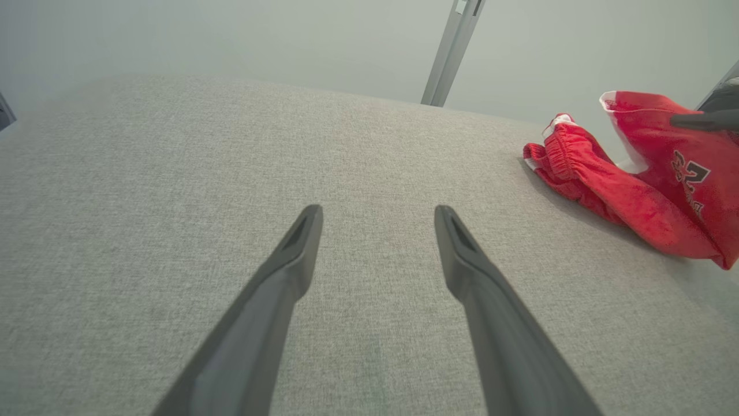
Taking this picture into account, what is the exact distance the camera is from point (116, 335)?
132mm

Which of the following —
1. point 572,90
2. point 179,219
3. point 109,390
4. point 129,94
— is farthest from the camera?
point 572,90

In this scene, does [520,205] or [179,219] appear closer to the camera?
[179,219]

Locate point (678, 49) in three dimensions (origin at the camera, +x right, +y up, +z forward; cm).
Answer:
(88.1, 42.5, 75.1)

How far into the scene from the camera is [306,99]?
1.147 feet

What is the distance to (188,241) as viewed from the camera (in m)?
0.174

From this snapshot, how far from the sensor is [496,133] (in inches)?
15.34

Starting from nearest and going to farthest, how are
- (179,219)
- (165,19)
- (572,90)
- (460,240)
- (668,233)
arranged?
1. (460,240)
2. (179,219)
3. (668,233)
4. (165,19)
5. (572,90)

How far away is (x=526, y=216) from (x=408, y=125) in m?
0.170

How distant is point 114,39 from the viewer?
0.531 meters

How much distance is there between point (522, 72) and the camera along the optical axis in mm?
737

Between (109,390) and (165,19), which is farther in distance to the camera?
(165,19)

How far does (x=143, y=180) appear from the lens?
203mm

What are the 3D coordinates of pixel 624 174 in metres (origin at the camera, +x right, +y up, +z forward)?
(0.243, 0.022, 0.262)

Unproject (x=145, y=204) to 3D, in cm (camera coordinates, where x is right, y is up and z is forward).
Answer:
(-15.5, -0.5, 18.7)

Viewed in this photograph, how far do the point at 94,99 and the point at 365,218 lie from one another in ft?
1.025

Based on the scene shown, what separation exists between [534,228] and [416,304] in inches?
5.56

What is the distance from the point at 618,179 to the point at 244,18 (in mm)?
666

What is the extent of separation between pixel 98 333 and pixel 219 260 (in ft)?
0.212

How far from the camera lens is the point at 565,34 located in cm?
68.4

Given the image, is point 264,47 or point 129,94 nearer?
point 129,94

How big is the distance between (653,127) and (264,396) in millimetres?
366

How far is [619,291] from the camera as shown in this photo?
21.7 centimetres
